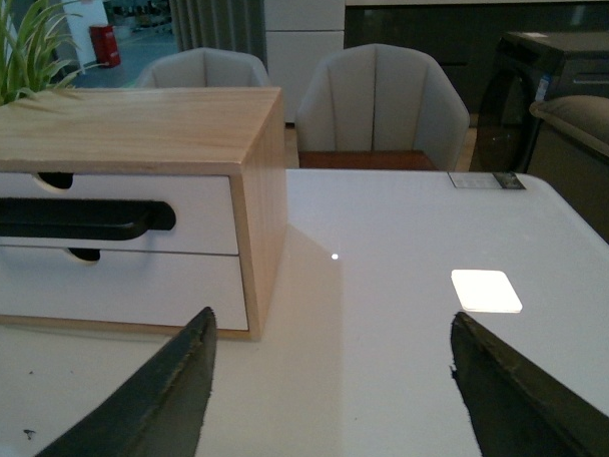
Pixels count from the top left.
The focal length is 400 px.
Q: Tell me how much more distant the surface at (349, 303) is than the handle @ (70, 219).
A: 6.6 inches, approximately.
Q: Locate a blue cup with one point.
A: I don't see a blue cup.
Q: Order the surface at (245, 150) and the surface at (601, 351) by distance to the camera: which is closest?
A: The surface at (245, 150).
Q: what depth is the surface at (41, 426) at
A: It's about 14.6 inches away.
